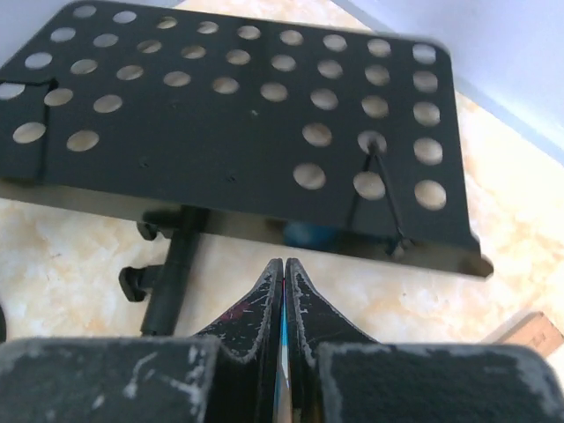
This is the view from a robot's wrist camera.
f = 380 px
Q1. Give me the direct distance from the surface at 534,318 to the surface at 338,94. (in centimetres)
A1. 23.4

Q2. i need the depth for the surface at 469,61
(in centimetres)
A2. 37.6

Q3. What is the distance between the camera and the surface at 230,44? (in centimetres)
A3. 36.7

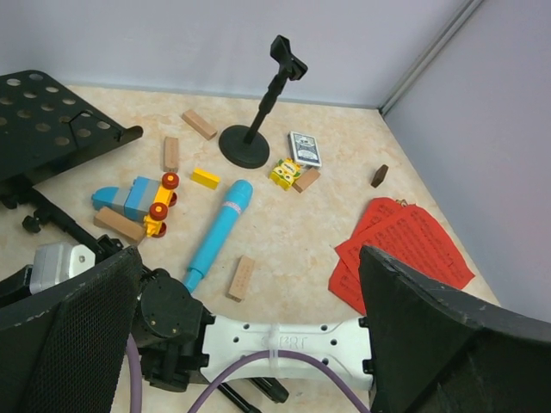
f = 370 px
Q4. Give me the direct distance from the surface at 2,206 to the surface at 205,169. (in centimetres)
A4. 33.5

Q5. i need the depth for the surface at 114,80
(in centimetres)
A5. 74.7

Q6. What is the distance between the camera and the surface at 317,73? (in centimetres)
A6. 94.0

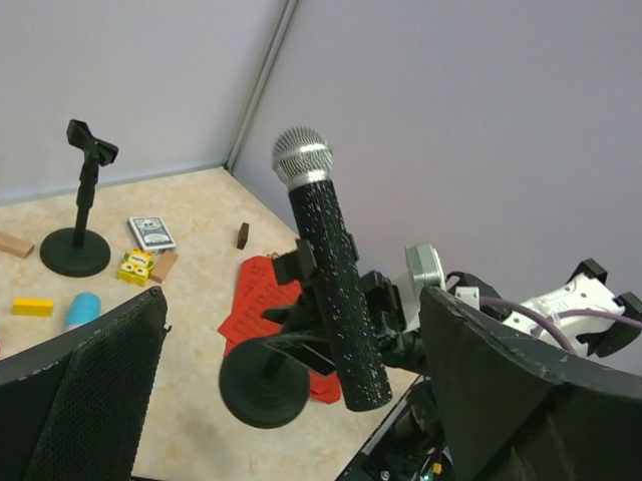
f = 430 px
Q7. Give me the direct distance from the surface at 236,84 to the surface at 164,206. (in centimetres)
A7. 35.2

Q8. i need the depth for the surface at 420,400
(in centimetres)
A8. 65.4

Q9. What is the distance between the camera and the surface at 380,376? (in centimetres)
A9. 34.4

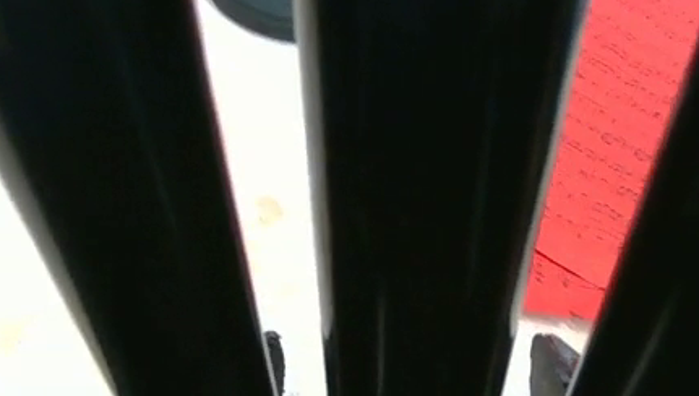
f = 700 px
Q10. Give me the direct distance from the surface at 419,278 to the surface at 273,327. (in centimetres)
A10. 22.6

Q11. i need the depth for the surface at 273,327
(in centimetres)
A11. 28.1

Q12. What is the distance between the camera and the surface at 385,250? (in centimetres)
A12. 6.1

